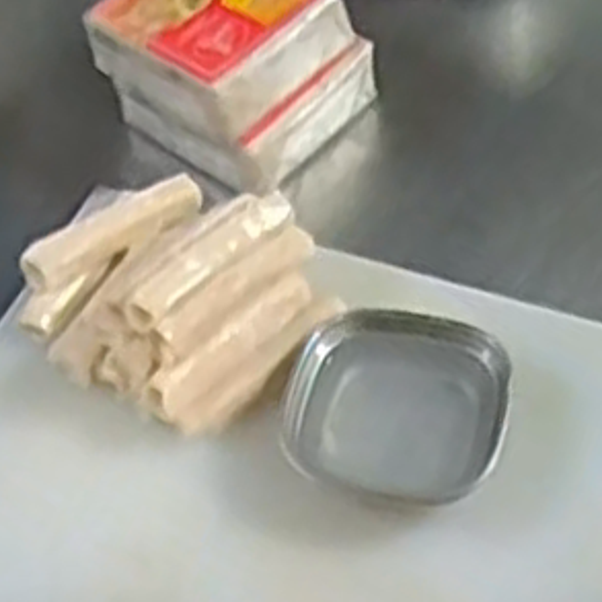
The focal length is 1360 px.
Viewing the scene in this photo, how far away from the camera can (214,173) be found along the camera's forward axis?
2.047 feet

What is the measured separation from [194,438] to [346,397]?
0.195 feet

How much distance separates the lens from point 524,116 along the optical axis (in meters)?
0.656

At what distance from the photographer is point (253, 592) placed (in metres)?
0.474

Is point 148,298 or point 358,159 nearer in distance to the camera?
point 148,298

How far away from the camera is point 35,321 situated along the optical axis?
0.552m

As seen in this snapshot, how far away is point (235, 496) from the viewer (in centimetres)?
49.9

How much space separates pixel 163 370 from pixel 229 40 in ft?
0.523

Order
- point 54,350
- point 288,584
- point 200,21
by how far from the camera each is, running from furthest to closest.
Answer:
point 200,21, point 54,350, point 288,584

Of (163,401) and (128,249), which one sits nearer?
(163,401)

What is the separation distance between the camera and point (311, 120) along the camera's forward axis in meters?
0.612

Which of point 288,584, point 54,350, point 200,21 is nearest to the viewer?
point 288,584

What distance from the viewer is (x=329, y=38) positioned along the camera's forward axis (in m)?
0.610

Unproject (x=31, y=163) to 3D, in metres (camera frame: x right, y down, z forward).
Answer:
(-0.133, -0.068, 0.674)

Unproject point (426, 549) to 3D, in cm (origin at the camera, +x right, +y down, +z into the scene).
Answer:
(4.4, 8.8, 48.6)

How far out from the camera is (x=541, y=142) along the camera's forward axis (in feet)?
2.110

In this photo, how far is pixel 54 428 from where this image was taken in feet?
1.723

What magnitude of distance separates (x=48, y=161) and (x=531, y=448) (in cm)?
29.9

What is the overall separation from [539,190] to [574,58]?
0.292 ft

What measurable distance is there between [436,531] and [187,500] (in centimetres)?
9.1

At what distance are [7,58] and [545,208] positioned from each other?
308mm

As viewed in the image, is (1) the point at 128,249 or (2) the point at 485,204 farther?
(2) the point at 485,204

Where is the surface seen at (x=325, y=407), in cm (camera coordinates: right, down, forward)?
(0.9, 4.0, 51.2)
